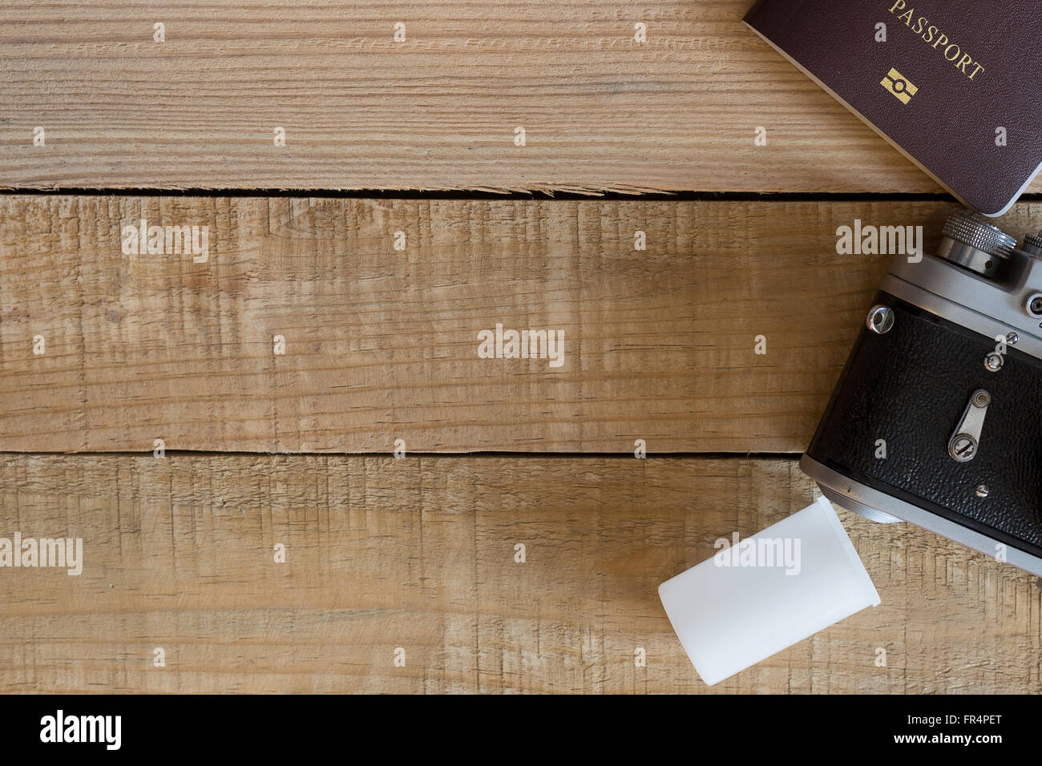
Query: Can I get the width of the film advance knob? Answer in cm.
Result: 1.9 cm.
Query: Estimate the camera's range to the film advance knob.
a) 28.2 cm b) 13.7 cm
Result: a
